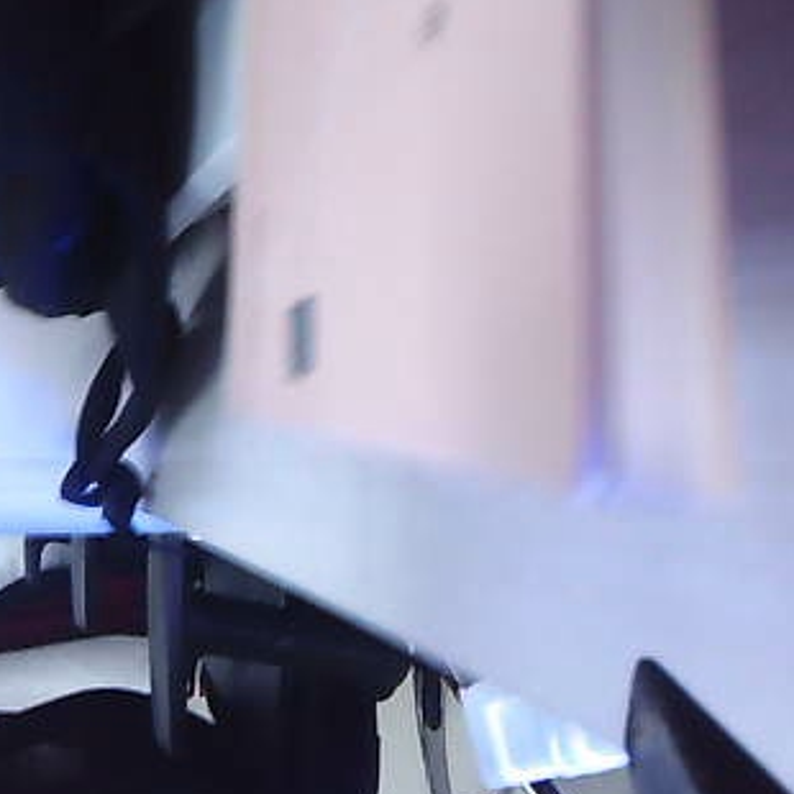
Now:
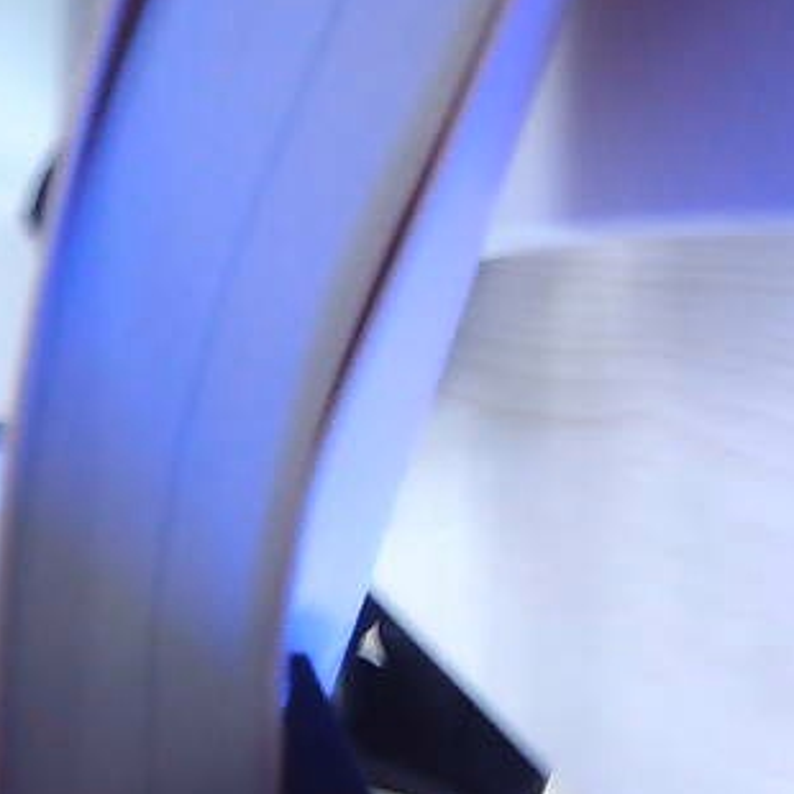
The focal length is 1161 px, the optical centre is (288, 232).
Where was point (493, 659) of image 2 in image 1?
[300, 548]
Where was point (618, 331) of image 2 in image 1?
hidden
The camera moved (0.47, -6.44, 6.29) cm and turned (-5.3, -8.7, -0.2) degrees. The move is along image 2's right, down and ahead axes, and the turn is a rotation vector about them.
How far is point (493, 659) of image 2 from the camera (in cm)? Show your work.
Match in image 1: (300, 548)
Lens distortion: small
With the camera's turn undone = (300, 548) rotated by (5.3, 8.7, 0.2) degrees = (475, 439)
Disparity in y = 439 - 659 = -220 px
Pixels from centre = 439 - 232 = 207 px
Depth = (focal length · move down - pixels from centre · move ahead) / disparity = (1161 · (-6.44) - 207 · 6.29) / (-220) = (-7476.84 - 1302.03) / (-220) = -8778.87 / (-220) = 39.9 cm
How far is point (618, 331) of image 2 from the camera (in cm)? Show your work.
Match in image 1: hidden, so can't triangulate
Depth ≈ 31.6 cm
